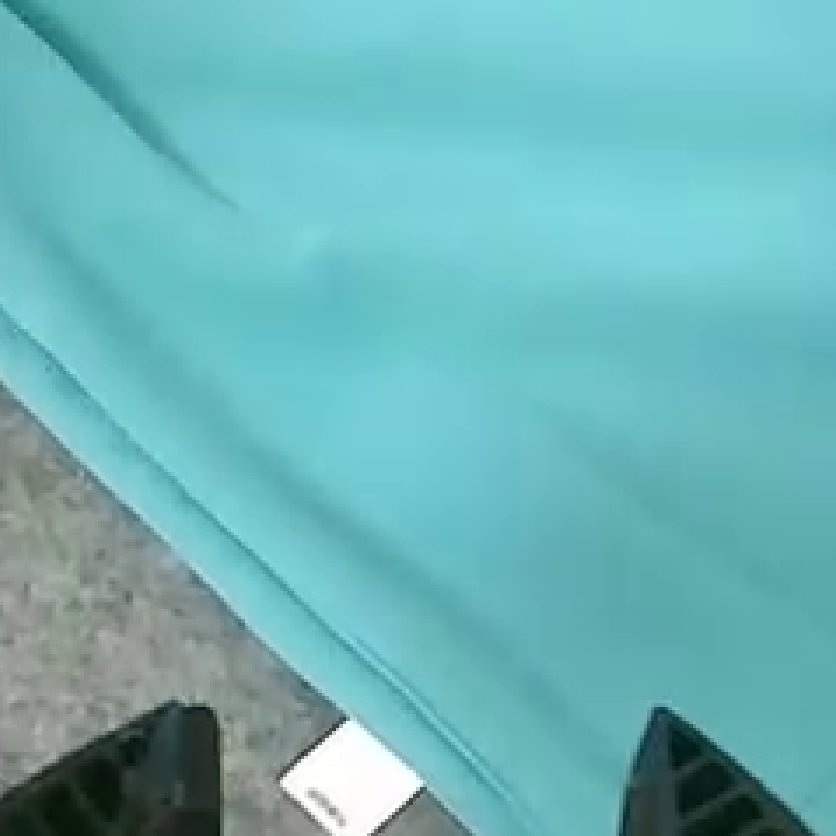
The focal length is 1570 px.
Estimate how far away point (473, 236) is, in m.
0.21
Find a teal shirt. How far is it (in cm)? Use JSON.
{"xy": [582, 183], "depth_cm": 21.1}
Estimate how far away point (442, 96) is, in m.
0.21
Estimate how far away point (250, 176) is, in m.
0.20
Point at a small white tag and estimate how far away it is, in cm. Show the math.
Position in the image: (351, 788)
Edge pixels: (315, 749), (387, 821)
Apparent span = √((387 - 315)² + (821 - 749)²) = 102 px
True span ≈ 1.4 cm
Depth = focal length × true span / apparent span = 1570 × 1.4 / 102 = 21.5 cm
